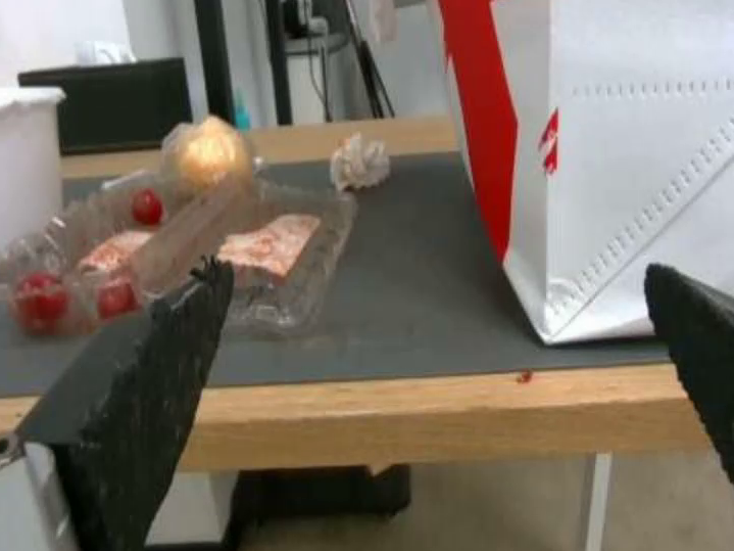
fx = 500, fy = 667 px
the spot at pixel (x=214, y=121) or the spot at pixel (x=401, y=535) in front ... The spot at pixel (x=214, y=121).
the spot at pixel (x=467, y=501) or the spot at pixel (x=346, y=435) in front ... The spot at pixel (x=346, y=435).
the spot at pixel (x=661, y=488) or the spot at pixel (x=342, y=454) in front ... The spot at pixel (x=342, y=454).
